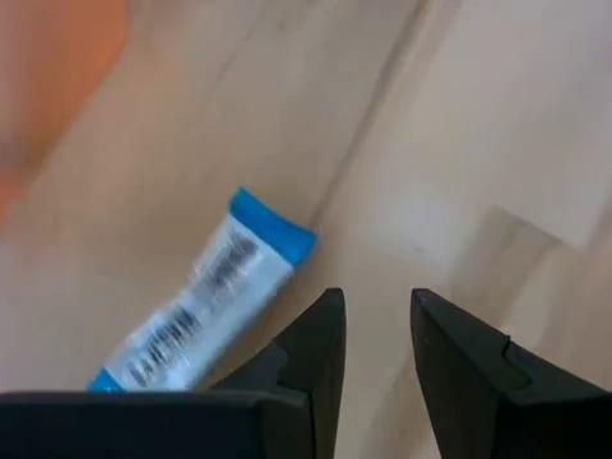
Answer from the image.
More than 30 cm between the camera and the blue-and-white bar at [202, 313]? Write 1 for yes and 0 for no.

0

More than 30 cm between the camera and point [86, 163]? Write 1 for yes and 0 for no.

0

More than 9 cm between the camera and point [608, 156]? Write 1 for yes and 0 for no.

1

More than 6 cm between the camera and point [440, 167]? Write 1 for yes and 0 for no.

1

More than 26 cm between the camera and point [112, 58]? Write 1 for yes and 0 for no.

0

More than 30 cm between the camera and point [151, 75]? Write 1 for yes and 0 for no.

0

